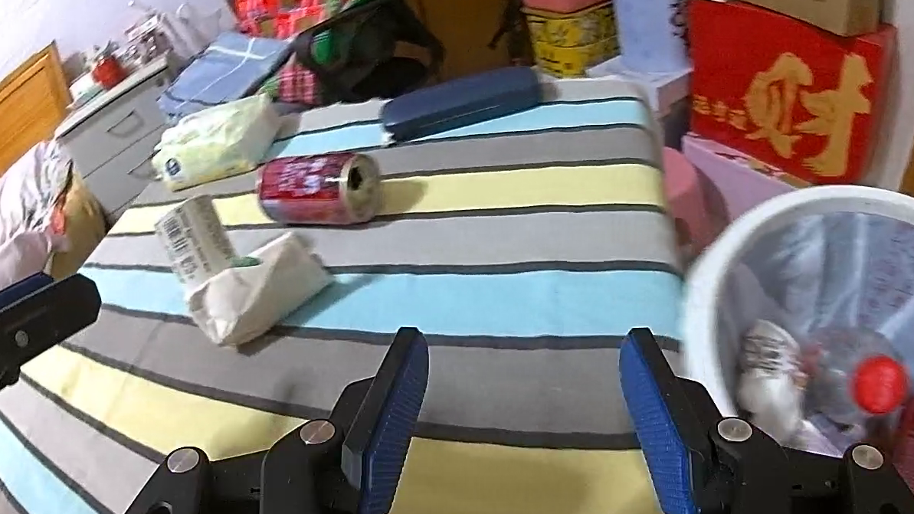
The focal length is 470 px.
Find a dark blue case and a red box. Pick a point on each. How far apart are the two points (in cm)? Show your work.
Dark blue case: at (463, 101), depth ~ 39.8 cm
Red box: at (783, 90), depth ~ 73.7 cm
Offset across the image ~ 54.6 cm
Depth offset = 73.7 - 39.8 = 33.9 cm
Straight-line distance = sqrt(offset across the image**2 + depth offset**2) = sqrt(54.6**2 + 33.9**2) = 64.3 cm
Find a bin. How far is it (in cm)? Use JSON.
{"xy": [817, 257], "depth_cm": 27.3}
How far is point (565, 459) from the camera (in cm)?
17.3
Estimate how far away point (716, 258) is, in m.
0.233
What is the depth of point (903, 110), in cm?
66.3
